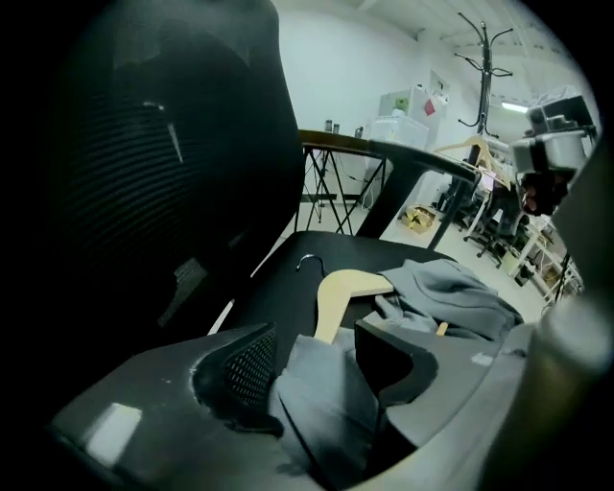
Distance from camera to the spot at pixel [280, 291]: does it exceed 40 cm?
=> No.
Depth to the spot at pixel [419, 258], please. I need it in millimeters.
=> 252 mm.
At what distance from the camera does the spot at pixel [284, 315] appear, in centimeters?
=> 17.0 cm.
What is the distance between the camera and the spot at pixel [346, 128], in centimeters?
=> 130.8 cm.
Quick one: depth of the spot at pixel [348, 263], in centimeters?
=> 23.9 cm.
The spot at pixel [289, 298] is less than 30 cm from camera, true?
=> Yes.
